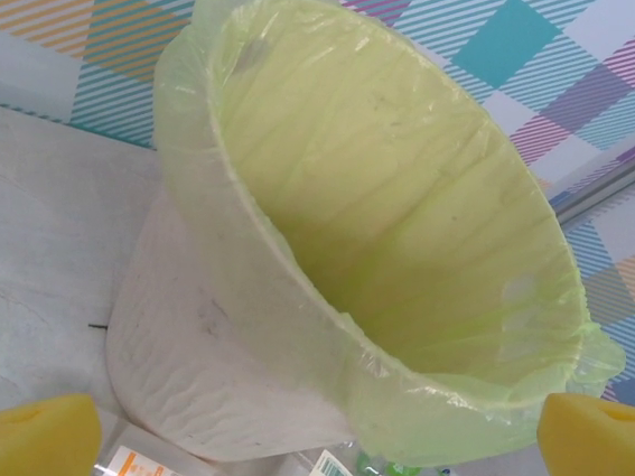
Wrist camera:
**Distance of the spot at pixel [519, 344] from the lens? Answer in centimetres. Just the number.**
27.1

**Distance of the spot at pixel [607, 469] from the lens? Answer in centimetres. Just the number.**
7.3

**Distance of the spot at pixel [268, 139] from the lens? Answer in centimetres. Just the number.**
36.4

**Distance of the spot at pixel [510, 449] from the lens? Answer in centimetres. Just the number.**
18.7

